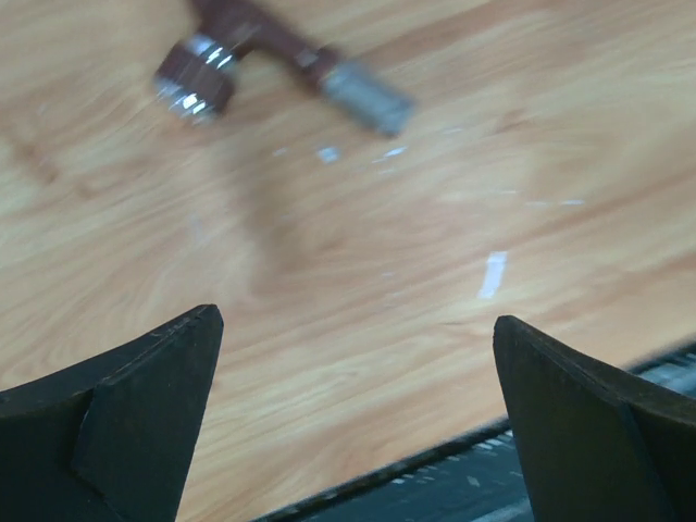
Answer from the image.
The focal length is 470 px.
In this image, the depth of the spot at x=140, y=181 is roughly 280 mm.
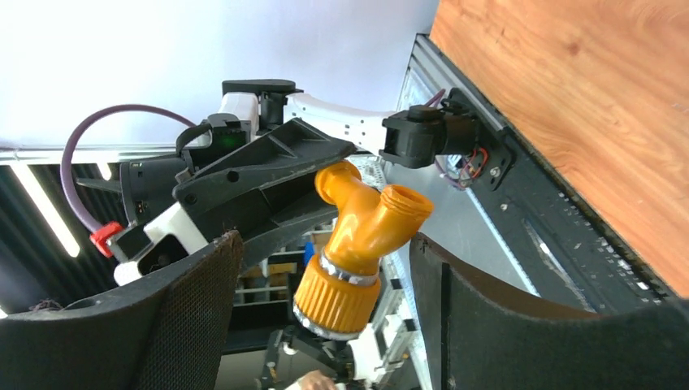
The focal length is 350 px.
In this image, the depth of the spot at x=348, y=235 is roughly 156 mm.
